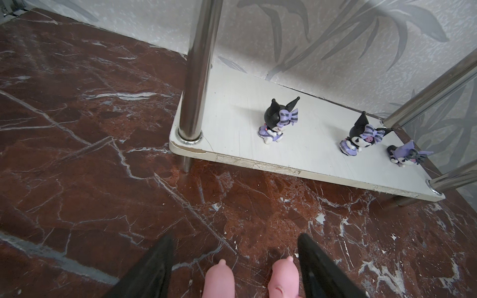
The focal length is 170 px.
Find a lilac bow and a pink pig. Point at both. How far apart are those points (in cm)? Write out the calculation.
Lilac bow: at (370, 131), depth: about 24.1 cm
Pink pig: at (219, 287), depth: about 15.6 cm
Offset in the image plane: about 25.3 cm
Depth offset = 24.1 - 15.6 = 8.5 cm
Distance = sqrt(offset in the image plane^2 + depth offset^2) = sqrt(25.3^2 + 8.5^2) = 26.7 cm
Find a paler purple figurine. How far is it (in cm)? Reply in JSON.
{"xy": [279, 116], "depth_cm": 19.8}
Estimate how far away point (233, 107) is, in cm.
25.3
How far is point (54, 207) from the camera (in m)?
0.169
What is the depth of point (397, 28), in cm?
45.1
